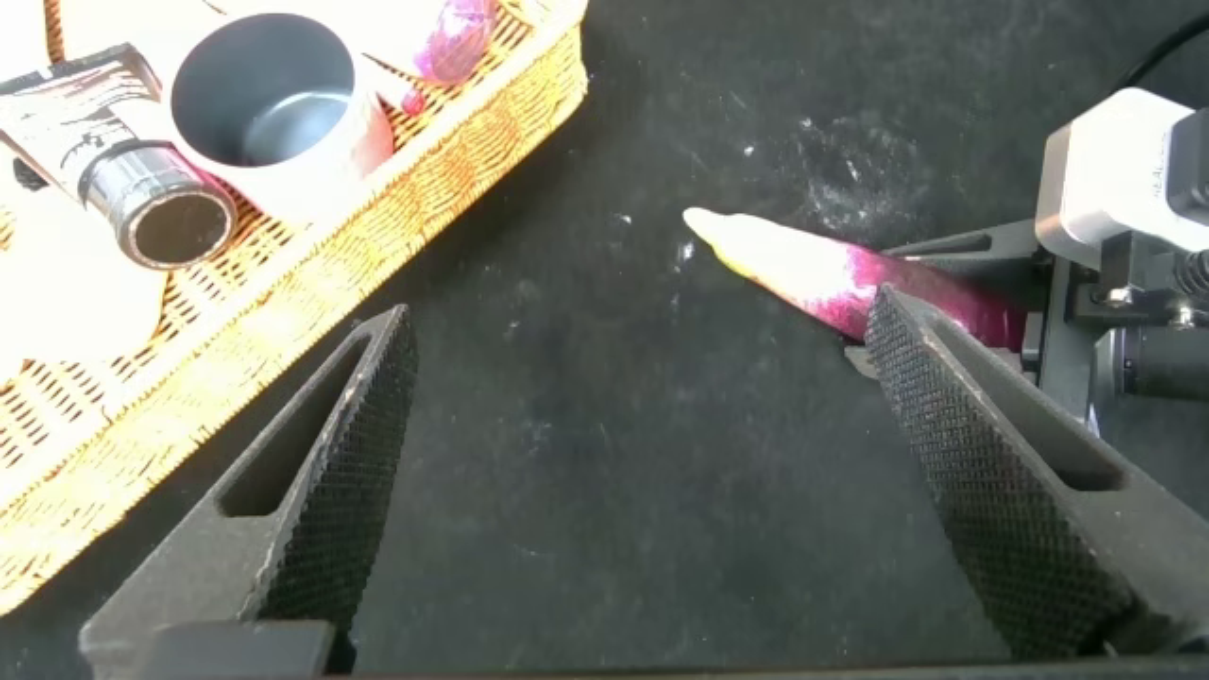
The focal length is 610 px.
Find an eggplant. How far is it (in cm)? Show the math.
Position in the image: (830, 280)
Opposite edges: (838, 329), (861, 247)
Span in pixels = √((861 − 838)² + (329 − 247)²) = 85 px
Real span ≈ 3.9 cm
Distance = focal length × real span ÷ span in pixels = 610 × 3.9 ÷ 85 = 28.0 cm
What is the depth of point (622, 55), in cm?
34.3
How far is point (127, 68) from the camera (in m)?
0.290
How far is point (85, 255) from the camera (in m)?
0.283
